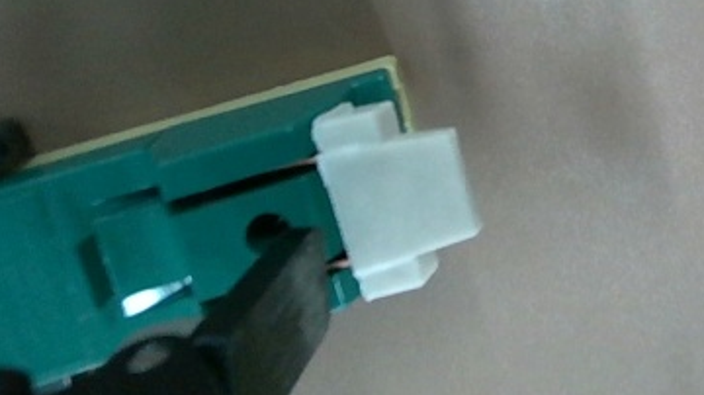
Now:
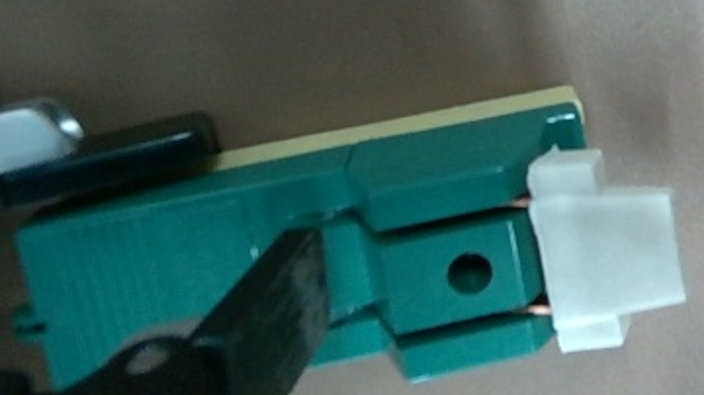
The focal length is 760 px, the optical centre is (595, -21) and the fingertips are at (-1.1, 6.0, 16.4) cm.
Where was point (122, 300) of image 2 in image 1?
out of view
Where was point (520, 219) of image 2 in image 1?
[313, 175]
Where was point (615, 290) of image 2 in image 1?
[408, 232]
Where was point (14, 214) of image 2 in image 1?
out of view
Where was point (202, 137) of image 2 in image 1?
[1, 139]
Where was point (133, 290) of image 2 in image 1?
out of view
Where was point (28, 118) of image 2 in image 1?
out of view
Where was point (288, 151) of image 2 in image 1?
[98, 145]
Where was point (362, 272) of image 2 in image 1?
[166, 246]
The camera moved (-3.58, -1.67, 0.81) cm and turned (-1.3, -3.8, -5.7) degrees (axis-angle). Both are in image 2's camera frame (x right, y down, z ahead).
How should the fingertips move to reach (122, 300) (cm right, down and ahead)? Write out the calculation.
In image 1: out of view, so can't triangulate
Depth by eye ≈ 15.6 cm
Right of the camera ≈ -9.9 cm
Down from the camera ≈ 6.7 cm
Offset = (right, down, depth) - fingertips = (-9.9, 6.7, 15.6) - (-1.1, 6.0, 16.4) = (-8.8, 0.7, -0.8) cm
Is that point where the fingertips would close? no
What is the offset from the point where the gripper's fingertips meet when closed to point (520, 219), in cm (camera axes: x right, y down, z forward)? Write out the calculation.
In image 1: (313, 175)
Lens distortion: small
With the camera's turn undone = (313, 175) rotated by (1.3, 3.8, 5.7) degrees = (354, 127)
Shift in x = 354 - 520 = -166 px
Pixels from centre = 354 - 595 = -241 px
Depth = (focal length × move right - pixels from centre × move ahead) / shift = (760 × (-3.58) - (-241) × 0.81) / (-166) = (-2720.8 - (-195.21)) / (-166) = -2525.59 / (-166) = 15.2 cm
Right of the camera = (x - centre x) × depth / focal length = (520 - 595) × 15.2 / 760 = -1.5 cm
Down from the camera = (y - centre y) × depth / focal length = (219 - (-21)) × 15.2 / 760 = 4.8 cm
Offset = (right, down, depth) - fingertips = (-1.5, 4.8, 15.2) - (-1.1, 6.0, 16.4) = (-0.4, -1.2, -1.2) cm
Is that point where the fingertips would close? maybe
